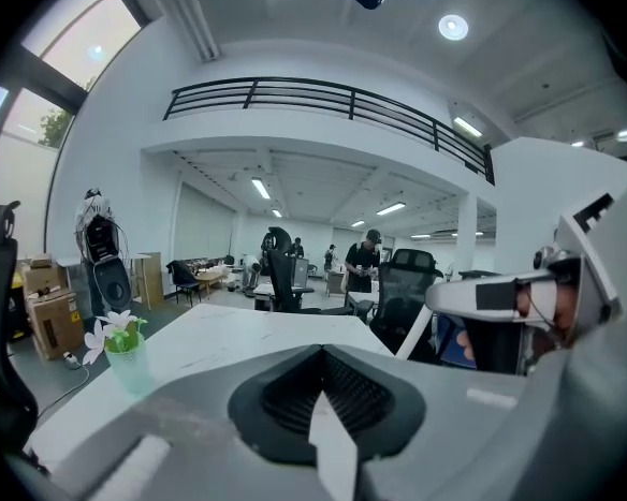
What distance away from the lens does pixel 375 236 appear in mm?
2308

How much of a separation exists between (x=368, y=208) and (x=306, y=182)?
195.7 centimetres

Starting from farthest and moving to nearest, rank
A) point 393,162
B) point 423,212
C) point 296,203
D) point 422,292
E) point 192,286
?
point 296,203 → point 423,212 → point 192,286 → point 393,162 → point 422,292

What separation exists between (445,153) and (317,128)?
2178 mm

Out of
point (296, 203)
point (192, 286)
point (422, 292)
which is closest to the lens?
point (422, 292)

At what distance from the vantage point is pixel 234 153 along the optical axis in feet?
8.12

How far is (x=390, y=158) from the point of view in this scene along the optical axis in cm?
183.3

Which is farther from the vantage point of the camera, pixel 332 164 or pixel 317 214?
pixel 317 214

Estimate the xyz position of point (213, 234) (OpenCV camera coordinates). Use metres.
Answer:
(-2.985, -0.513, 4.411)

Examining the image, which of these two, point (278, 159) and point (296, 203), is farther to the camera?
point (296, 203)

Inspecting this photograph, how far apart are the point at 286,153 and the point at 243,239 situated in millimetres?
3353

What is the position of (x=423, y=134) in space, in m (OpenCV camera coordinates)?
(1.747, -1.901, 2.027)

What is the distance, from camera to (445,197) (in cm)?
285.3

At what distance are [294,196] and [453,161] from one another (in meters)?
3.74

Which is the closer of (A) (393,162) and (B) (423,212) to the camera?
(A) (393,162)

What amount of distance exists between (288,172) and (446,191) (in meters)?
3.15

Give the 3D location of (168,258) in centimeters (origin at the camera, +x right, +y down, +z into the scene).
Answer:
(-293.9, 10.4, 264.8)

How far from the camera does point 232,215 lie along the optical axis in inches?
207.38

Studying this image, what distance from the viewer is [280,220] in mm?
5037

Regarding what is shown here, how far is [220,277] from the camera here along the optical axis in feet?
12.02

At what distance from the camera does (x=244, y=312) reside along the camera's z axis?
0.60 meters

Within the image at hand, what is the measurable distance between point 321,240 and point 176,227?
391.4 cm

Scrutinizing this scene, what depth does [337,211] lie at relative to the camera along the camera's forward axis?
15.473 feet
